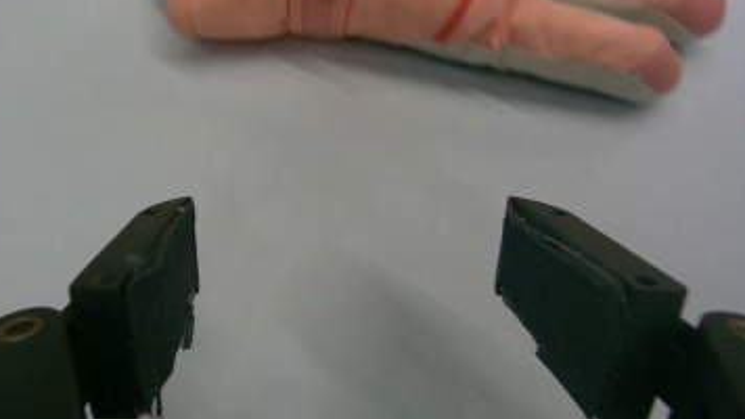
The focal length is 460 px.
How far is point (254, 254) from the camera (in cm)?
14.2
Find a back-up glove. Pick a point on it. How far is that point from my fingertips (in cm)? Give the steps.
Where the fingertips would meet: at (344, 227), depth ≈ 11.2 cm
Back-up glove: at (570, 17), depth ≈ 15.5 cm
Forward = object depth - fingertip depth = 15.5 - 11.2 = 4.3 cm
Right of the fingertips ≈ 8.1 cm
Down from the fingertips ≈ -6.9 cm
Straight-line distance = √(forward² + right² + down²) = √(4.3² + 8.1² + (-6.9)²) = 11.5 cm
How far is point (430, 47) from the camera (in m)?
0.175
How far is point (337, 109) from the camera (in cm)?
17.0
